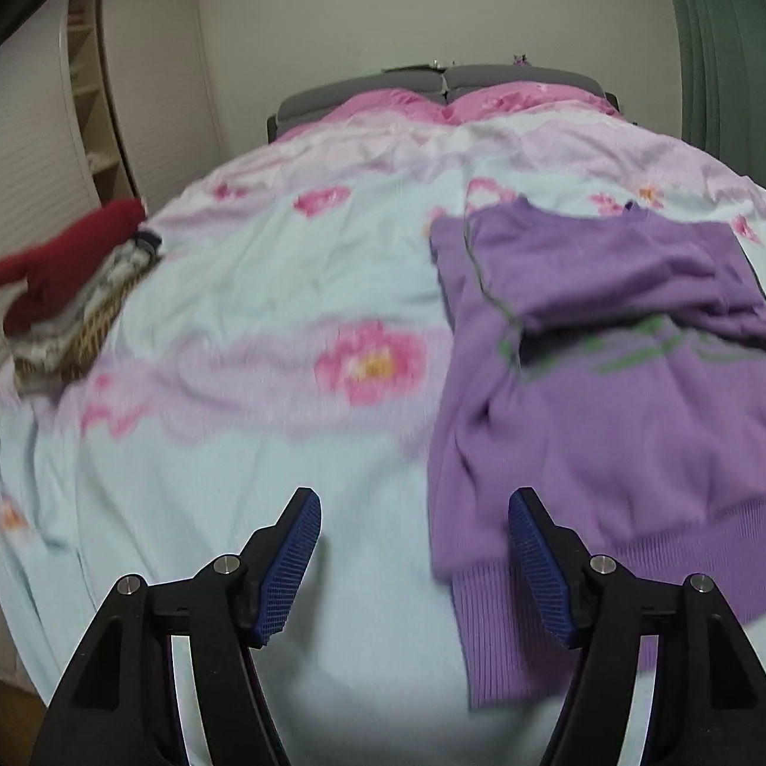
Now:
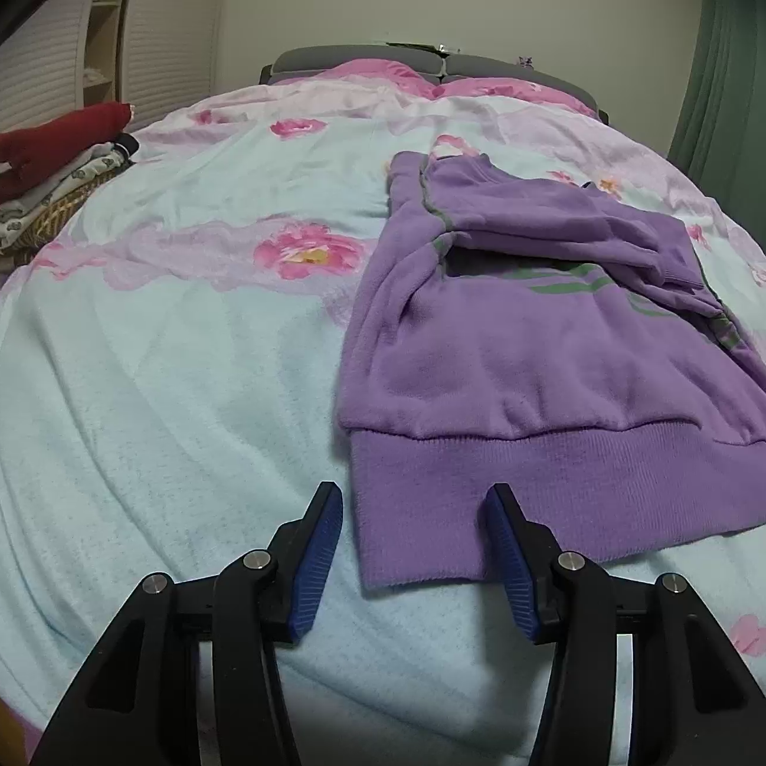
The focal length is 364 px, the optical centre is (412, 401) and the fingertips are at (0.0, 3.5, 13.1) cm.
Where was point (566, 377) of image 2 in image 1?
[653, 486]
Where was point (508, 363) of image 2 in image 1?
[598, 478]
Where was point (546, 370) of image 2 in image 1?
[634, 482]
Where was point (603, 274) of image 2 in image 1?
[670, 325]
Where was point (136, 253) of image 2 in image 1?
[188, 380]
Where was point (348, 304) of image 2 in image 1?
[428, 438]
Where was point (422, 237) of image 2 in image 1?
[489, 344]
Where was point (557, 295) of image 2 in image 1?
[631, 371]
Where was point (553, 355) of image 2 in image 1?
[639, 464]
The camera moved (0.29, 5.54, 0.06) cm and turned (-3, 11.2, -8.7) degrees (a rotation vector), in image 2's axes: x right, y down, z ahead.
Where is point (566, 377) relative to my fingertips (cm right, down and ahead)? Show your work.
Same point in image 1: (653, 486)
Lens distortion: too large to triangulate
Depth by eye ≈ 14.6 cm
Right of the camera ≈ 6.6 cm
Down from the camera ≈ -1.0 cm
From the fingertips = (right, down, depth) - fingertips = (6.6, -1.0, 14.6) - (0.0, 3.5, 13.1) = (6.6, -4.5, 1.5) cm
Between the fingers? no
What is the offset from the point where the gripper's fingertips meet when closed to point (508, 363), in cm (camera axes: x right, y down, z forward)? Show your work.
Same point in image 1: (598, 478)
Lens distortion: too large to triangulate
Depth by eye ≈ 14.8 cm
Right of the camera = (x - centre x) × depth / focal length = (508 - 412) × 14.8 / 364 = 3.9 cm
Down from the camera = (y - centre y) × depth / focal length = (363 - 401) × 14.8 / 364 = -1.5 cm
From the fingertips = (right, down, depth) - fingertips = (3.9, -1.5, 14.8) - (0.0, 3.5, 13.1) = (3.9, -5.0, 1.7) cm
Between the fingers? no
